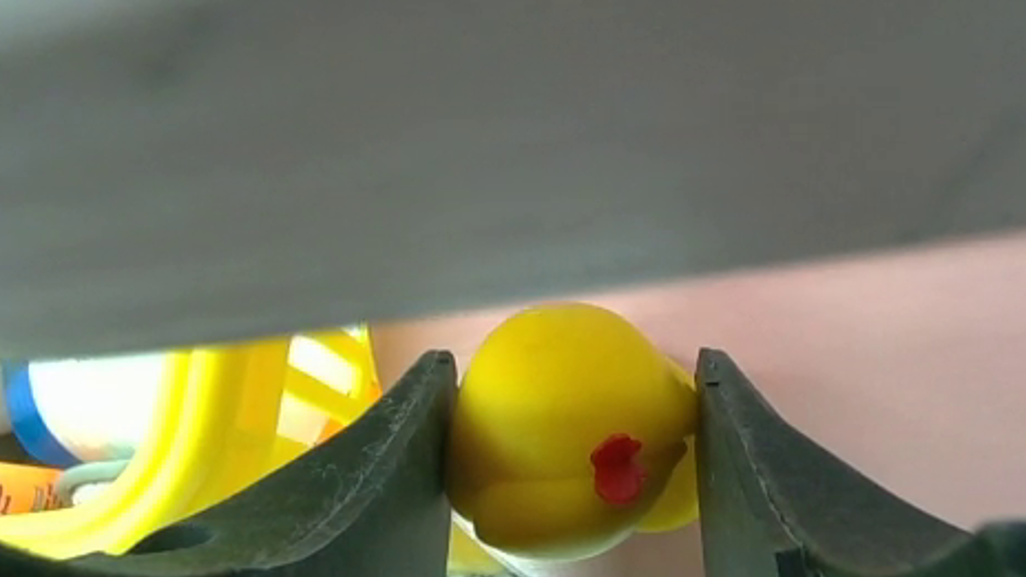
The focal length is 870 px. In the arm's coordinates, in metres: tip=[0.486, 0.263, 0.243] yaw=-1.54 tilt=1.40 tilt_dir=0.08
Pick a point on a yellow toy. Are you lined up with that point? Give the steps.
Yellow toy: at (571, 456)
Where the gripper would land, going straight down: (583, 367)
Error right in the image ≈ 0.005 m
Error up in the image ≈ -0.022 m
Image right, in the arm's axes = (cos(yaw), sin(yaw)) = (cos(-1.54), sin(-1.54)) = (0.031, -1.000)
Image up, in the arm's axes = (-sin(yaw), cos(yaw)) = (1.000, 0.031)
Move = error right × image right + error up × image up = 0.005 × (0.031, -1.000) + (-0.022) × (1.000, 0.031) = (-0.022, -0.006) m
Target = tip + move = (0.486, 0.263) + (-0.022, -0.006) = (0.464, 0.257) m
Length of the move = √((-0.022)² + (-0.006)²) = 0.023 m
Lined up (within 0.02 m)? 0.023 ≥ 0.02, so no
